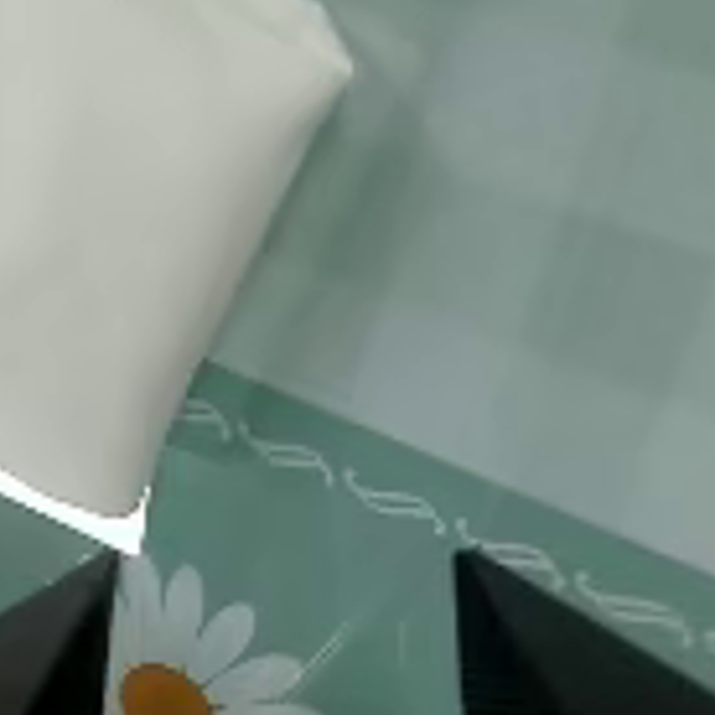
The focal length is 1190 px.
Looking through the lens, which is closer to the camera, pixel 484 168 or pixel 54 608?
pixel 54 608

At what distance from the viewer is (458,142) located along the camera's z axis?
0.296 metres

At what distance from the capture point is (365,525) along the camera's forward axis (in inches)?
13.32

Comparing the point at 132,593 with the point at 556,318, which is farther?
the point at 132,593

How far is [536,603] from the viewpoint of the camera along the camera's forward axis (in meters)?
0.173

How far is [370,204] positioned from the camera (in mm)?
310

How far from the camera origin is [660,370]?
0.290m

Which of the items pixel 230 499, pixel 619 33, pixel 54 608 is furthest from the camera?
pixel 230 499

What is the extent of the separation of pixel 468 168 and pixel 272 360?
81mm

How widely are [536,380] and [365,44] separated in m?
0.095

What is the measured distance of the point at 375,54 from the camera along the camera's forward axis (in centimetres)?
29.7

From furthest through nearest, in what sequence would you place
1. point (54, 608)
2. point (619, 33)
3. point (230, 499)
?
point (230, 499) → point (619, 33) → point (54, 608)

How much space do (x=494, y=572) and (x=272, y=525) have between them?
17.3cm

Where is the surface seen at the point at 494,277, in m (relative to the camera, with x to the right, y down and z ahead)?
(0.034, -0.020, 0.301)

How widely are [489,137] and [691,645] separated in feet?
0.455

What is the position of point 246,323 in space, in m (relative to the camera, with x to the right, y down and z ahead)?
(-0.032, -0.010, 0.336)

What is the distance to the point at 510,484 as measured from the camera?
31.6cm

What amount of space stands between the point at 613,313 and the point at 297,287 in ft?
0.281

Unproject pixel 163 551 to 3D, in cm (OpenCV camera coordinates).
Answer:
(-6.2, 6.2, 37.4)

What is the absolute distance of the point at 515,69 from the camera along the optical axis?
0.286 m

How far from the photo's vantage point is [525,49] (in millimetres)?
283

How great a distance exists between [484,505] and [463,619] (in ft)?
0.430
